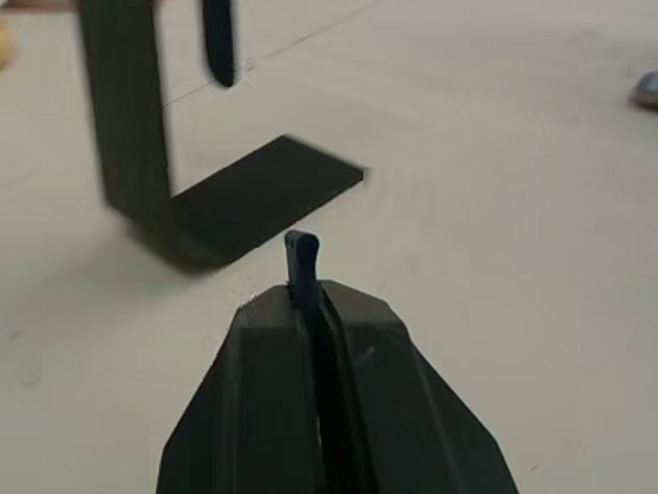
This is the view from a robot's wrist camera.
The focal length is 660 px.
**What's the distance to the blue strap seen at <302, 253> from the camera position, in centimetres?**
9.5 centimetres.

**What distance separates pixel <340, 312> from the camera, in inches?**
3.2 inches.

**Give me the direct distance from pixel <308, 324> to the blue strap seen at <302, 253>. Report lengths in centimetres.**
1.3 centimetres.

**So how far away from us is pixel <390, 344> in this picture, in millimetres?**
76 millimetres.

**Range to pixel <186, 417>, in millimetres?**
68 millimetres.

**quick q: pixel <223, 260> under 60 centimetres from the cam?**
Yep.

